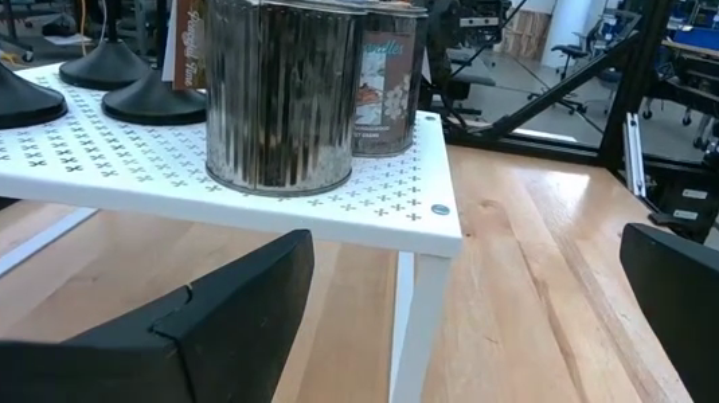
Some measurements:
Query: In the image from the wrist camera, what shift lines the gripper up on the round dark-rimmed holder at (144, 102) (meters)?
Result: 0.187 m to the left, then 0.000 m up.
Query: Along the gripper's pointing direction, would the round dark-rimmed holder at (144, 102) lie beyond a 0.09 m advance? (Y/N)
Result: Y.
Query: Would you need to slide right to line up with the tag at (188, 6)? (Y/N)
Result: N.
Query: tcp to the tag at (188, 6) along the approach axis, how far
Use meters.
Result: ~0.128 m.
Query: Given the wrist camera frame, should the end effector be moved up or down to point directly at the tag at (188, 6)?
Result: Up.
